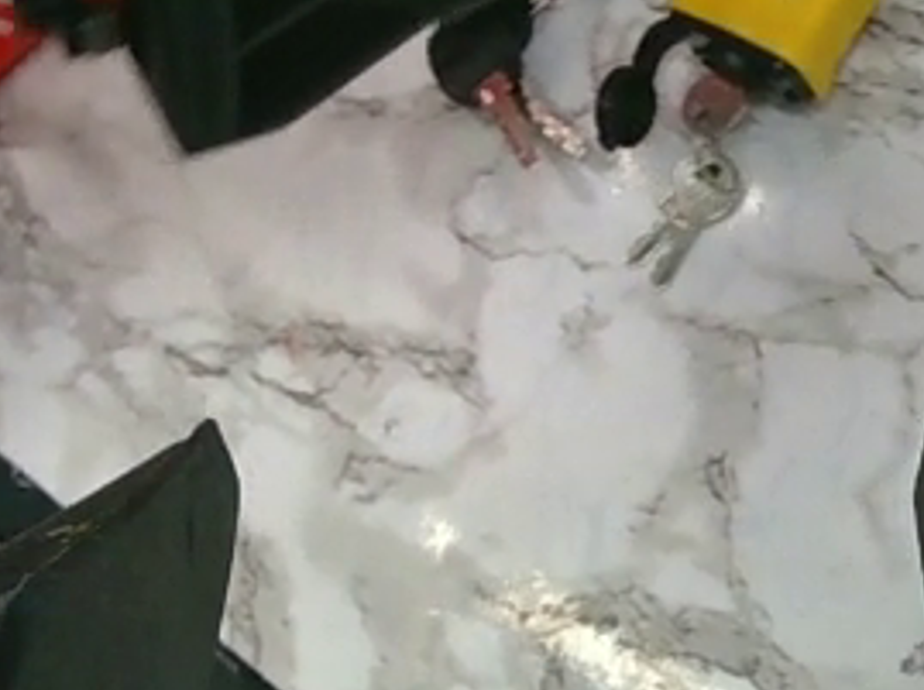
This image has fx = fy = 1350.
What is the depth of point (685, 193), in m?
0.379
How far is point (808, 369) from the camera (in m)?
0.353
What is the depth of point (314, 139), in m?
0.449
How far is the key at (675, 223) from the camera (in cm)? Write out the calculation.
Physical size ≈ 3.9 cm
Edges: (639, 262), (734, 162)
Size in pixels = √((734 − 639)² + (262 − 162)²) = 138 px
Depth = focal length × physical size / size in pixels = 1350 × 3.9 / 138 = 38.2 cm
